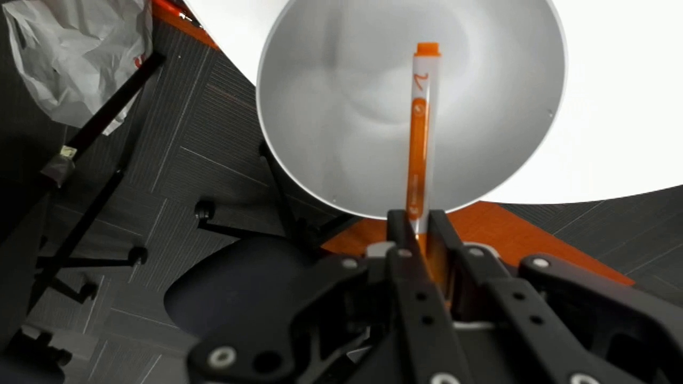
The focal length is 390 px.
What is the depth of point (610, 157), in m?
0.321
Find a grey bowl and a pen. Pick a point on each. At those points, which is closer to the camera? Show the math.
Grey bowl: at (320, 122), depth ≈ 25.6 cm
Pen: at (418, 155), depth ≈ 16.1 cm
Compare the depths: 16.1 < 25.6
Closer: pen
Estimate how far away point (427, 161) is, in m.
0.161
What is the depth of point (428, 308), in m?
0.093
